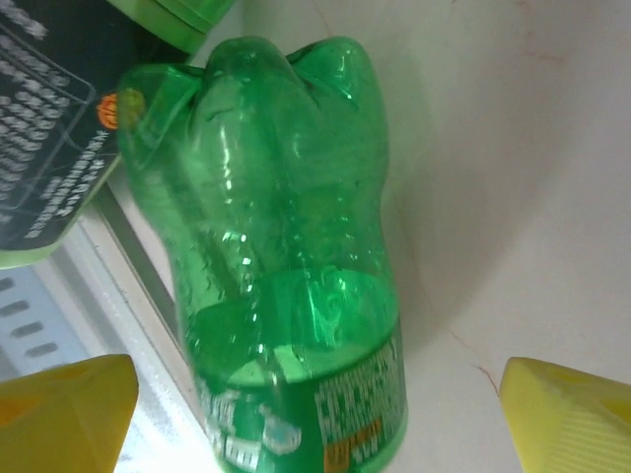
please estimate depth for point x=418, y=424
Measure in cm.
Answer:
~16.0 cm
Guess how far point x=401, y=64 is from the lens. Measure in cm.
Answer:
~11.5 cm
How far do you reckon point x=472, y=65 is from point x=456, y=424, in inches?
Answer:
~5.3 in
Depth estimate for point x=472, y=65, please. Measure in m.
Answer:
~0.113 m
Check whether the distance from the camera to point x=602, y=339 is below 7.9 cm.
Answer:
Nope
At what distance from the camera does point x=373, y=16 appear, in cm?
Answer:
~11.2 cm
